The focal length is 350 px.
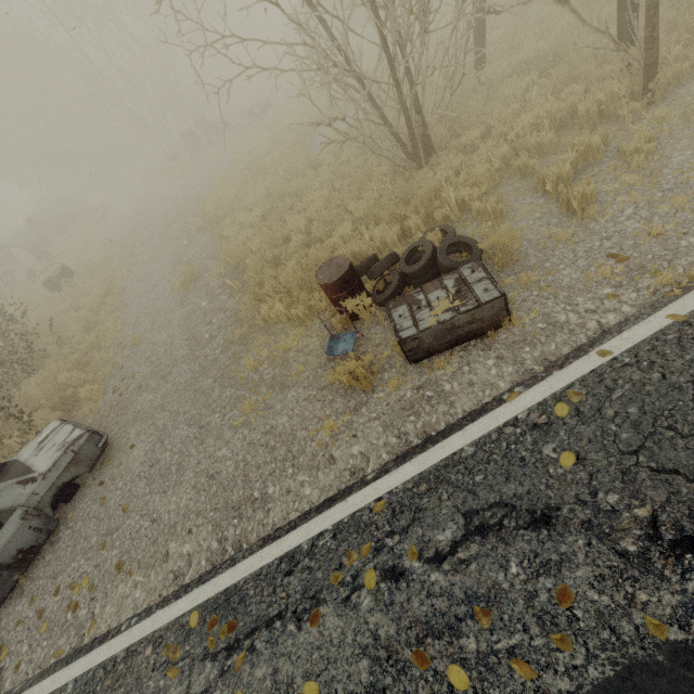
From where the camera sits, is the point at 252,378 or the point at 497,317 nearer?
the point at 497,317

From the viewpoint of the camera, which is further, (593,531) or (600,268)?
(600,268)

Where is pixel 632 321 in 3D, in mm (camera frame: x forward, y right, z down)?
(3443, 2835, -253)

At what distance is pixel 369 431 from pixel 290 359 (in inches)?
81.0

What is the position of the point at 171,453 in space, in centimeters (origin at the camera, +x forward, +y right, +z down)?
(556, -281, 171)

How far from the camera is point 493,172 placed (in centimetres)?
583

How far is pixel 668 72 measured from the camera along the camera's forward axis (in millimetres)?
5047

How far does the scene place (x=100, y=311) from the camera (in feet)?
39.4

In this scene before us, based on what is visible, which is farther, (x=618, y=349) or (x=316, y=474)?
(x=316, y=474)

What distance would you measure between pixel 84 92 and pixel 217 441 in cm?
2472

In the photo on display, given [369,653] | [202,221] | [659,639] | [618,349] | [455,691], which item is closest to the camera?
[659,639]

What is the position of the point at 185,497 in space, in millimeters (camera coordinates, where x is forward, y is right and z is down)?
(4867, -2259, 2107)

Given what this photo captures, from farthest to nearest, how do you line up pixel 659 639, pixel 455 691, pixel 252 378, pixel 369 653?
pixel 252 378
pixel 369 653
pixel 455 691
pixel 659 639

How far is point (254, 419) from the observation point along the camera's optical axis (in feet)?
17.0

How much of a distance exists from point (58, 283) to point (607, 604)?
19669 millimetres

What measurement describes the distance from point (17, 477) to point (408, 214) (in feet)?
26.5

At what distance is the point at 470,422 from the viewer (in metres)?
3.55

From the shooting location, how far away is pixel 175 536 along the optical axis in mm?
4543

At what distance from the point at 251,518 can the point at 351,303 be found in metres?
3.09

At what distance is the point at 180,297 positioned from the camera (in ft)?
31.6

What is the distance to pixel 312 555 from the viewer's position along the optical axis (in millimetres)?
3422

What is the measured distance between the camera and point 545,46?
24.5ft
